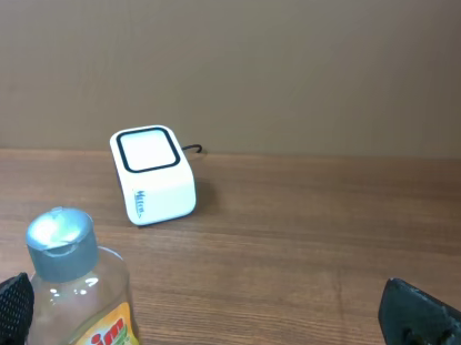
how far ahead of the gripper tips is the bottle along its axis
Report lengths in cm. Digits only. 5.7
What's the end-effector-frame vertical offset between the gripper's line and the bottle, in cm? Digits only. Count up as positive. -7.9
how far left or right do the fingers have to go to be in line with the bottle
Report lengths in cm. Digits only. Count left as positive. 6.2
